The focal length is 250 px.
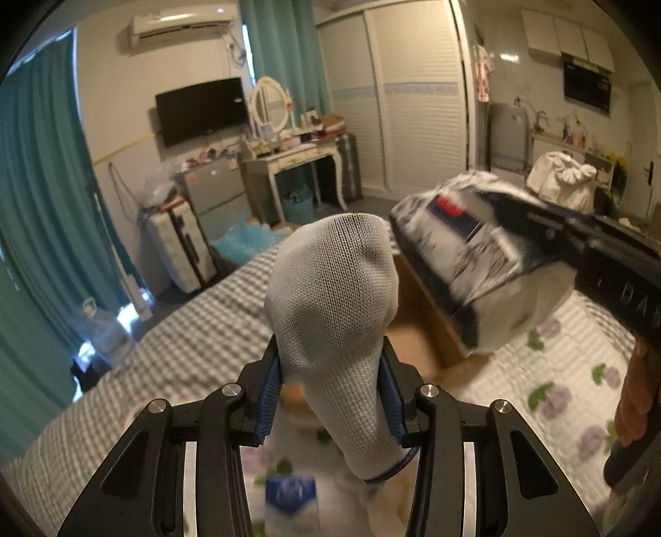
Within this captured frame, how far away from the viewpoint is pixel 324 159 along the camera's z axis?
2.186 m

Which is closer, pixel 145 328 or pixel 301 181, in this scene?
pixel 145 328

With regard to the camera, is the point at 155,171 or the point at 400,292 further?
the point at 155,171

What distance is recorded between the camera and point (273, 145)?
1779 millimetres

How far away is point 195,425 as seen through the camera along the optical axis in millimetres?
60

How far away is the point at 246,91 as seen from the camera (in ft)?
5.311

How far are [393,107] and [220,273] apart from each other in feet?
6.558

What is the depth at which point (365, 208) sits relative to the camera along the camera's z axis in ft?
7.561

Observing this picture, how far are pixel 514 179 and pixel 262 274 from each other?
10.429 ft

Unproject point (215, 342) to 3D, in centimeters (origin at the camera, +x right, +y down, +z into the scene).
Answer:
(-17.8, 10.1, 36.7)

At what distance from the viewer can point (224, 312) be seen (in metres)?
0.427

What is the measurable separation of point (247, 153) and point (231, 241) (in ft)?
2.769

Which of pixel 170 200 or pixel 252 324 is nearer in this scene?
pixel 252 324

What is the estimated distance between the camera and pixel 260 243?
1.390 m

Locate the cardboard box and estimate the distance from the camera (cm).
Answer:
(422, 326), 37.1 cm

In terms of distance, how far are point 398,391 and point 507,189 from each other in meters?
0.115

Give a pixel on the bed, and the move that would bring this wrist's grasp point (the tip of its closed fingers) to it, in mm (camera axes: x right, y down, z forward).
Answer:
(198, 343), offset (-207, 70, 233)

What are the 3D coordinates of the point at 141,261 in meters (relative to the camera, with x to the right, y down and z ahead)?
(-1.391, -0.127, 1.530)

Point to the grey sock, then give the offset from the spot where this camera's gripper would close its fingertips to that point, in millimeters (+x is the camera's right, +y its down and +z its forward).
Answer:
(335,314), offset (3, -21, -35)

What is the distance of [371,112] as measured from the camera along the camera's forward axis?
6.658 feet
